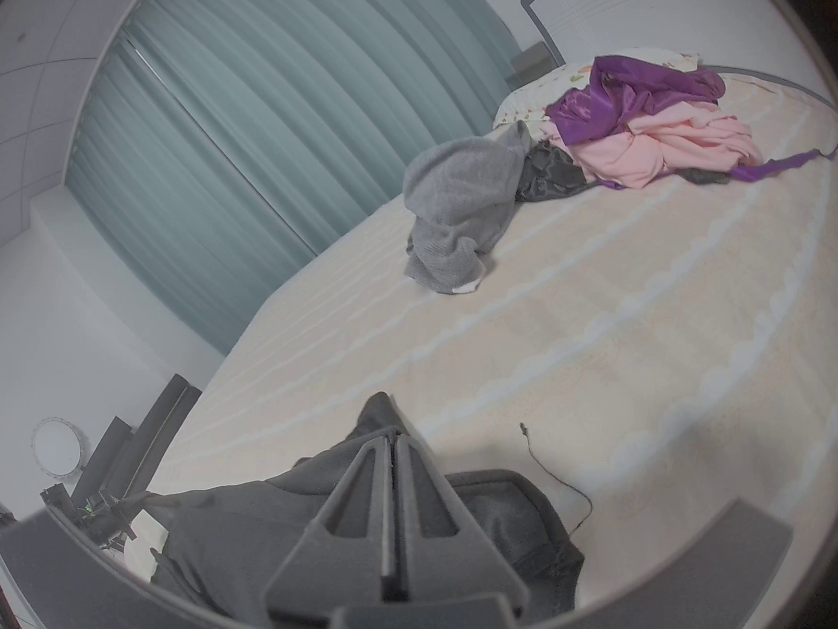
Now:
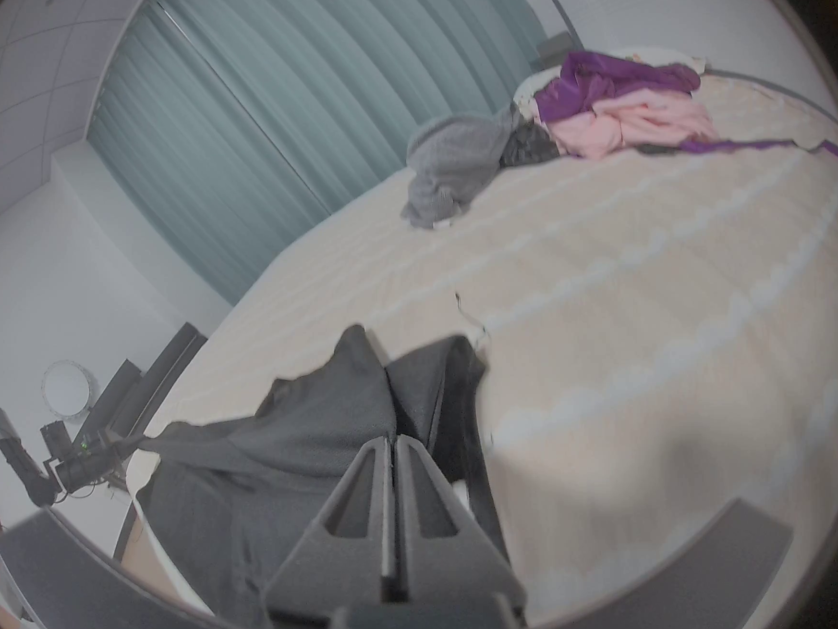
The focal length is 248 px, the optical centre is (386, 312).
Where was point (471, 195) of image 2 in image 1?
[491, 243]
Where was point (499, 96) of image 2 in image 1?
[480, 118]
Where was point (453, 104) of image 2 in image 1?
[433, 130]
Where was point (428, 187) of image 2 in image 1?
[442, 240]
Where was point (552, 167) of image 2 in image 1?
[586, 202]
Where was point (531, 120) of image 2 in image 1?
[545, 141]
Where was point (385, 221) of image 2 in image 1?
[382, 272]
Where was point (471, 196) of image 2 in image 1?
[492, 244]
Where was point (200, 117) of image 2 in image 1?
[176, 161]
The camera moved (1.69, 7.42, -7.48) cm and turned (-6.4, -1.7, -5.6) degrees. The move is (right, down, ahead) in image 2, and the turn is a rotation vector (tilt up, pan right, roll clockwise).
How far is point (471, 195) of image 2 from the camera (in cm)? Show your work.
Same point in image 1: (491, 243)
Lens distortion: too large to triangulate
Depth by eye ≈ 34.2 cm
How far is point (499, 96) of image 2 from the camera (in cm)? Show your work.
Same point in image 1: (480, 118)
Lens distortion: too large to triangulate
Depth by eye ≈ 103.5 cm
